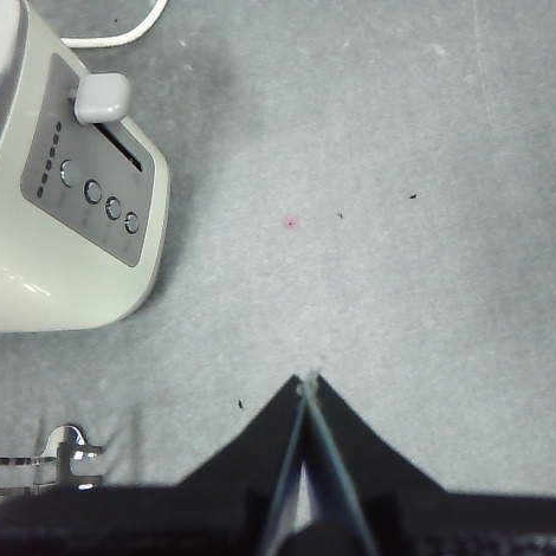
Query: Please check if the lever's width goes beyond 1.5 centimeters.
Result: Yes.
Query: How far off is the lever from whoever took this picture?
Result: 27.7 centimeters.
